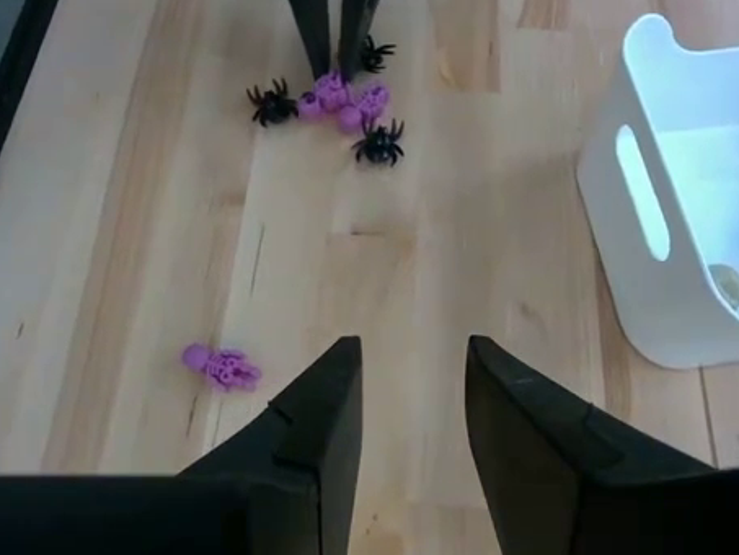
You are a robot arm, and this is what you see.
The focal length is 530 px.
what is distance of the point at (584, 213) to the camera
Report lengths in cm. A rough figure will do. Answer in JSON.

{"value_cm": 27}

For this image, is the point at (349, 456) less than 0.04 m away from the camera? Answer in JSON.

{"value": false}

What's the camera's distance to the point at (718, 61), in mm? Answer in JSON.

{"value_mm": 235}

